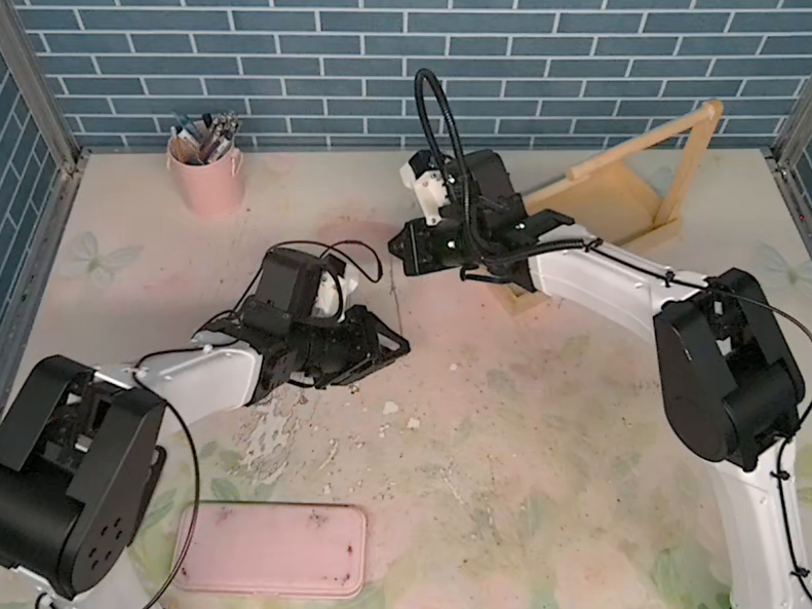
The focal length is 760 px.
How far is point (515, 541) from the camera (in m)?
0.851
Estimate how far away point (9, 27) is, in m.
1.053
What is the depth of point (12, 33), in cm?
105.9
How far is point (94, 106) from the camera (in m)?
1.203
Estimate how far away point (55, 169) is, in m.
1.261
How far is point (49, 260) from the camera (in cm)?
111.1
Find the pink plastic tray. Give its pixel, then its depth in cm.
(225, 548), 82.1 cm
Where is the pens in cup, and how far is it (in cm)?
(210, 137), 102.1 cm
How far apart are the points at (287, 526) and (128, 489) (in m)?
0.381
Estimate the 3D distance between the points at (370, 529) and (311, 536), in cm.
6.9
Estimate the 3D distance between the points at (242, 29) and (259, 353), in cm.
57.7
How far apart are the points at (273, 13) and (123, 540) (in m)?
0.759
